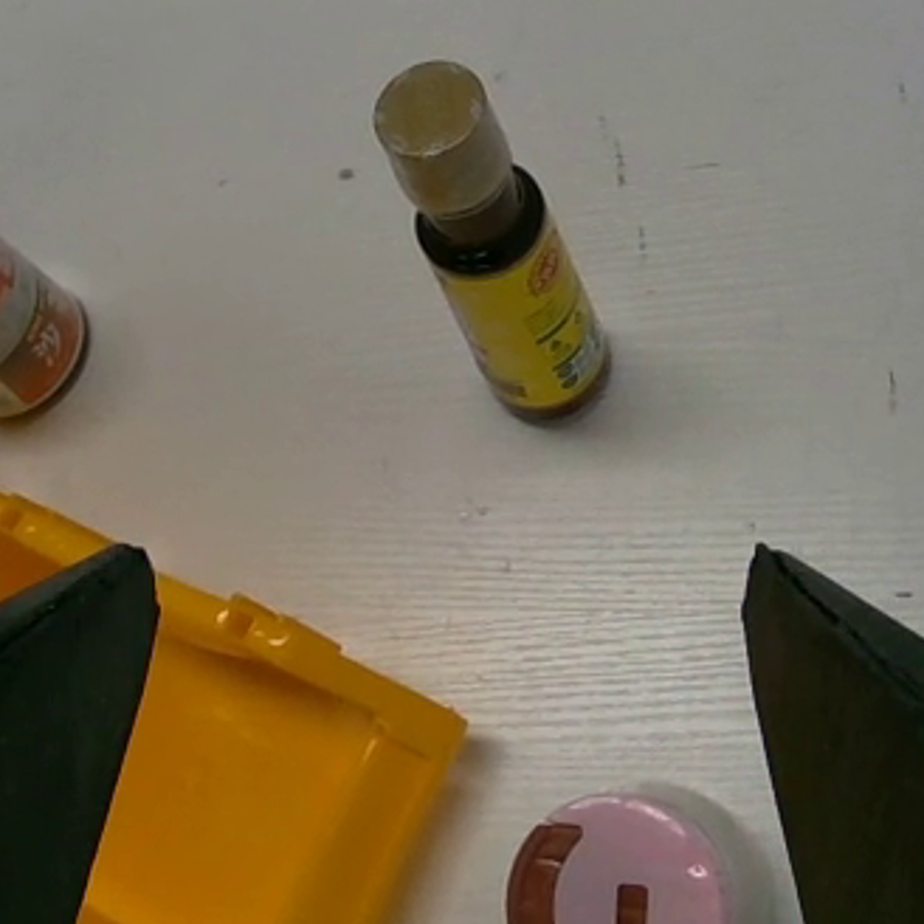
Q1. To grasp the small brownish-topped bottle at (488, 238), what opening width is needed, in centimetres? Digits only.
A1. 3.4

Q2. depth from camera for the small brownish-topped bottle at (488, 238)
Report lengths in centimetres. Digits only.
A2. 29.0

